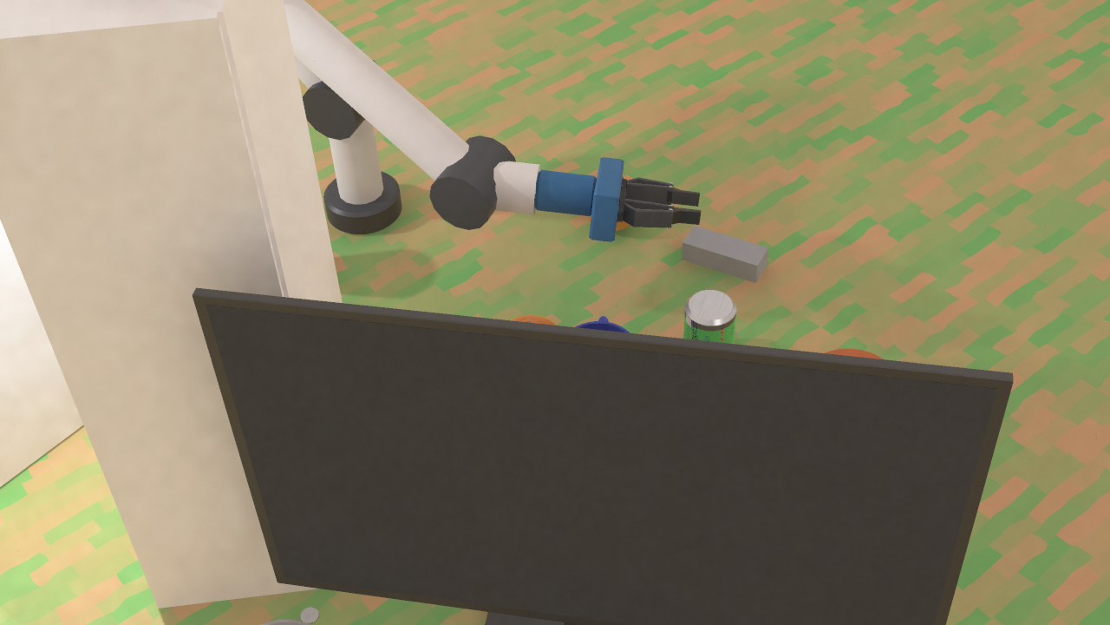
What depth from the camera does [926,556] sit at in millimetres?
1060

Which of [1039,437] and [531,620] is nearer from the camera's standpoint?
[531,620]

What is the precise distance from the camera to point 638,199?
61.96 inches

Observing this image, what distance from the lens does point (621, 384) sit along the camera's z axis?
0.990 m

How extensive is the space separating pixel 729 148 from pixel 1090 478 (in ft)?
2.127

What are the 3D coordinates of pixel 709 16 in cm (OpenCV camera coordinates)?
(22.9, -43.7, 206.3)

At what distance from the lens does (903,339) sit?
156.8 cm

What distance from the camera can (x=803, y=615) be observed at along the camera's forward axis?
1140mm

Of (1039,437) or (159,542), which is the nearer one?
(159,542)

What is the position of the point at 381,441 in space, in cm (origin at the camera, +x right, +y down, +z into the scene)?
(-13.5, 10.0, 108.5)

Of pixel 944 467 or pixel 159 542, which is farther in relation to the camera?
pixel 159 542

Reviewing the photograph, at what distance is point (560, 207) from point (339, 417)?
528mm

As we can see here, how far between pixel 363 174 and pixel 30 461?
1.661ft

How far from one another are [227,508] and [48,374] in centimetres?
31.8

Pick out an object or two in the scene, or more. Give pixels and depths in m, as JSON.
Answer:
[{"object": "block", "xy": [725, 253], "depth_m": 1.642}]

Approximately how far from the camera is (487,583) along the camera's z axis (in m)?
1.193

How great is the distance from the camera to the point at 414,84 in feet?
6.445

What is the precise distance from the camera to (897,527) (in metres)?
1.042
